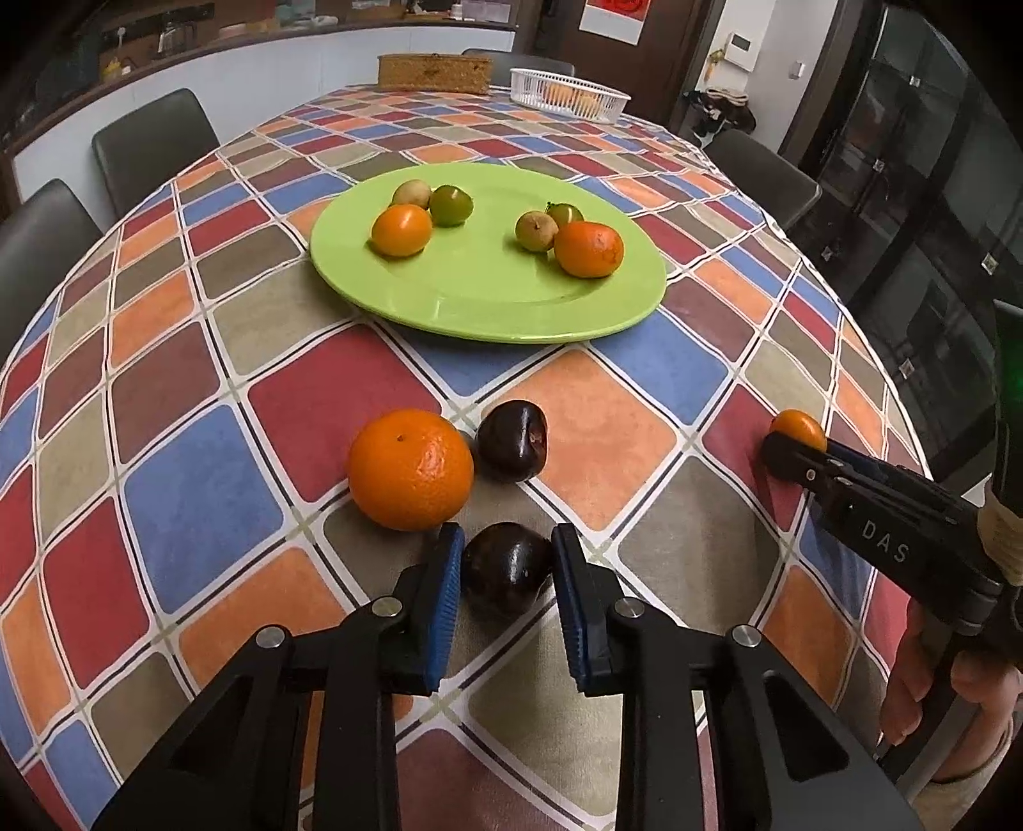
(1) open gripper how much for the dark plum?
Solution: To fit around the dark plum, the fingers should spread 2.6 centimeters.
(2) Give the 3D distance separating the green plate seen at x=491, y=288 and the dark plum seen at x=506, y=567.
Solution: The vector from the green plate to the dark plum has a length of 14.9 centimeters.
